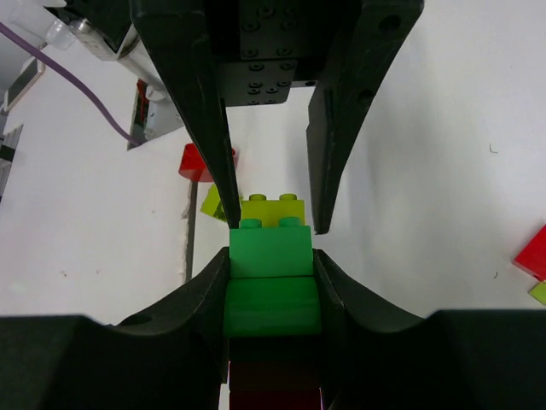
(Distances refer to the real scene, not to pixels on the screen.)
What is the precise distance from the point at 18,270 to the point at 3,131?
51.8cm

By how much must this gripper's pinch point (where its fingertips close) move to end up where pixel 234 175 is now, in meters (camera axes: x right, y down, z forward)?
(-0.019, -0.038, 0.011)

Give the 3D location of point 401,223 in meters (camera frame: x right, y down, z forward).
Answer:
(0.096, 0.011, 0.263)

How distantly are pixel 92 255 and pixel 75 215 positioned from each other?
0.09 metres

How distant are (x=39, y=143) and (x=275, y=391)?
0.73 m

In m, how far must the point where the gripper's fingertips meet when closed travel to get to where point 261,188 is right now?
0.20

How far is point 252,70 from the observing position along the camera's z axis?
159 millimetres

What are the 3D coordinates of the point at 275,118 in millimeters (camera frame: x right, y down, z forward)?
(-4, -98, 363)

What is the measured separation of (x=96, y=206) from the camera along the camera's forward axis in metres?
0.48

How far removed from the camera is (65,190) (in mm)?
538

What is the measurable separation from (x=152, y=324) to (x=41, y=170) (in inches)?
26.67

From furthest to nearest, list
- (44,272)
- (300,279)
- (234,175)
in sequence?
(44,272), (234,175), (300,279)

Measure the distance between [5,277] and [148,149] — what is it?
348mm

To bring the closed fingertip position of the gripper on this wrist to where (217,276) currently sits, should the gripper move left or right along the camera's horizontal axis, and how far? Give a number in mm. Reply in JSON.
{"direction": "left", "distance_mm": 17}

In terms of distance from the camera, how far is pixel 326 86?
0.15m

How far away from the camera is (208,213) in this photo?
0.33m

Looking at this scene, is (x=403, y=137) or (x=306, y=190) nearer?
(x=403, y=137)

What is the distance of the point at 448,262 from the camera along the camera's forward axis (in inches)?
9.37

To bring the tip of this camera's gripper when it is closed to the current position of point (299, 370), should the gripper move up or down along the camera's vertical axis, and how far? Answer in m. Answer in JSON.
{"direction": "down", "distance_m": 0.032}

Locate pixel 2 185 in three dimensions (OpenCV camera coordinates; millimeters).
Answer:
(-559, -47, 669)

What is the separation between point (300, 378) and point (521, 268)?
180mm

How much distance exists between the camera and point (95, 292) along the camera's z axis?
1.374 ft

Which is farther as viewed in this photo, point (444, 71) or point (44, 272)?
point (44, 272)

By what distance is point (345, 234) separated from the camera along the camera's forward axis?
28.3 cm

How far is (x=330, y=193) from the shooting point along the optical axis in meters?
0.17

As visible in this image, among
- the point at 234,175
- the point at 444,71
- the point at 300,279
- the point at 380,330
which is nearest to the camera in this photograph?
the point at 380,330

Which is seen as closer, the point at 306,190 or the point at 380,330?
the point at 380,330
